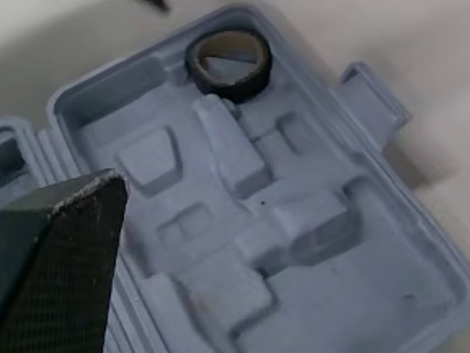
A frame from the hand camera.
1. What's the minimum gripper opening that fits around the black tape roll at (227, 44)? Report lengths in centimeters. Use a full sentence.
A grasp on the black tape roll at (227, 44) requires a jaw opening of about 4.3cm.
